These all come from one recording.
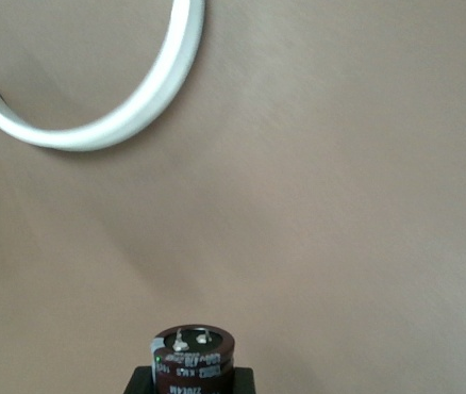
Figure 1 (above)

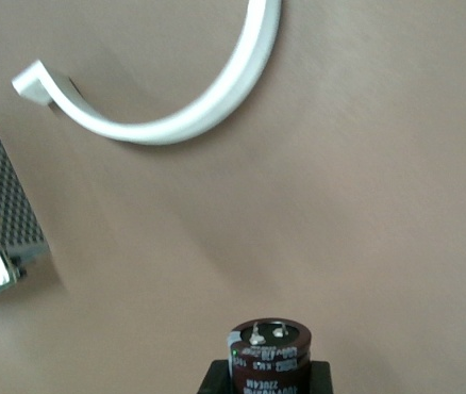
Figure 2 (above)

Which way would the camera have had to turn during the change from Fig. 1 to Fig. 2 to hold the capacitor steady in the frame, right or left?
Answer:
right
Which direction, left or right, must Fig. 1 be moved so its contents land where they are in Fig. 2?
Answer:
right
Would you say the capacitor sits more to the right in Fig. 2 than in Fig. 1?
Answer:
yes
